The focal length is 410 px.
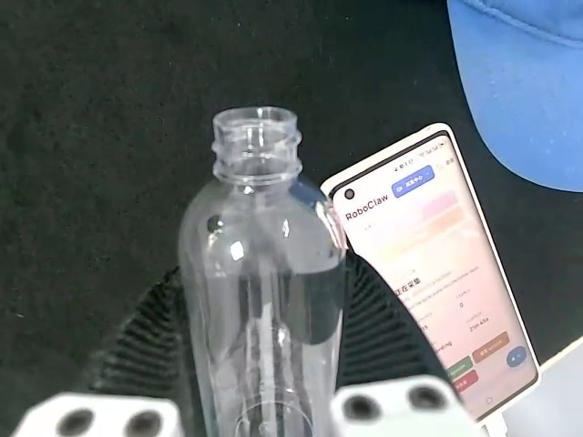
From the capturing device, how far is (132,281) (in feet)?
0.598

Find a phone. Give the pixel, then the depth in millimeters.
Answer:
(428, 264), 210 millimeters

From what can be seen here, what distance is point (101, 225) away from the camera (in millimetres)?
177

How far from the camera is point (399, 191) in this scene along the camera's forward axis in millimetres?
202

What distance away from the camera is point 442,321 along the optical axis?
215 mm

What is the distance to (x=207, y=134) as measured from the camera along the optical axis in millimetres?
182

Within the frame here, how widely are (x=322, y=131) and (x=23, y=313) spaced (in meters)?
0.151

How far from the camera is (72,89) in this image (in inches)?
6.63

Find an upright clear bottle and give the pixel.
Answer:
(260, 237)

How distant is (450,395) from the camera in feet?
0.255

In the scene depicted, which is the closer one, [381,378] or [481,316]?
[381,378]

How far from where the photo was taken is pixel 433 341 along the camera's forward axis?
0.705ft

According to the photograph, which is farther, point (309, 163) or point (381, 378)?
point (309, 163)

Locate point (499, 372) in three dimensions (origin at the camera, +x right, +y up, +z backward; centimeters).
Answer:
(11.7, -8.7, -22.7)

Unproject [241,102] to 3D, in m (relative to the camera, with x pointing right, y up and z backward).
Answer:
(-0.020, 0.050, -0.184)

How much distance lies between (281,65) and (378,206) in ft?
0.262

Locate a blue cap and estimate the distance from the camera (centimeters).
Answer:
(519,82), 20.0 centimeters

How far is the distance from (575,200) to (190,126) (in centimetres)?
20.9

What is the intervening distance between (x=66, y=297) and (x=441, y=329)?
0.180 metres
